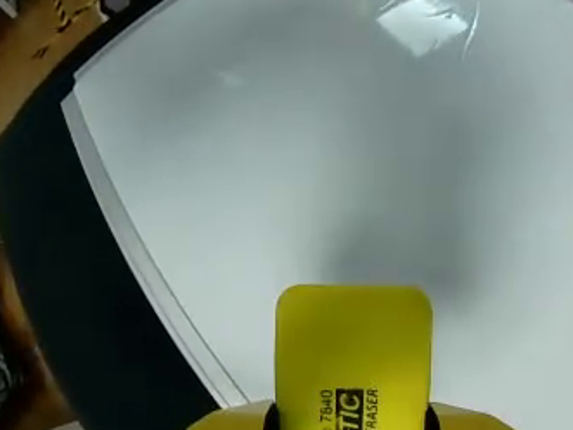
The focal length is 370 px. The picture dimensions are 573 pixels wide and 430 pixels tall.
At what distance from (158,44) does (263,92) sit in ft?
0.412

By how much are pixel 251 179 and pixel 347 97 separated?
8.4 cm

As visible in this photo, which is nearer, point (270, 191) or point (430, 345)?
point (430, 345)

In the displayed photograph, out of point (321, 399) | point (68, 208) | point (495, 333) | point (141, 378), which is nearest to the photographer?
point (321, 399)

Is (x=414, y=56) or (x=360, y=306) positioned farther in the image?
(x=414, y=56)

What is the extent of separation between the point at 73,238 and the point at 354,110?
232 mm

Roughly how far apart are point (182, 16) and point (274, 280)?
25.1 centimetres

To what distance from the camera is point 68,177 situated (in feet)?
0.894

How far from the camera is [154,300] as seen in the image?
229 millimetres

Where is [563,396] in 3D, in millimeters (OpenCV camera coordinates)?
(173, 114, 161)

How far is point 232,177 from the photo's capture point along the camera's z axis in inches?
9.39

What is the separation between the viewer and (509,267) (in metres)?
0.190

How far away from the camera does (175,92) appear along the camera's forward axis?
267mm

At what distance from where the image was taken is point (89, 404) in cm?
22.4

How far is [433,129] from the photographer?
221 mm

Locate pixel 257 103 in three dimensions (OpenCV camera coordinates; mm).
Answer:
(-22, -78, 250)

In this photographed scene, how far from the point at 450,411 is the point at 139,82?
311 millimetres

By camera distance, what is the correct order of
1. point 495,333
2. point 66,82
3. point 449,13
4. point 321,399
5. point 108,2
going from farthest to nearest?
point 108,2, point 66,82, point 449,13, point 495,333, point 321,399

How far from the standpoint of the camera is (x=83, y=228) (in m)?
0.256

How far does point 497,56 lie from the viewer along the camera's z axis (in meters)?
0.226

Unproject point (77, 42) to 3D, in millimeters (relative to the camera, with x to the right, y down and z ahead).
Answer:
(-1061, -850, 1436)

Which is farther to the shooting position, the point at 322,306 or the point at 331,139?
the point at 331,139

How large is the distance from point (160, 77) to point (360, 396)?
27.8cm
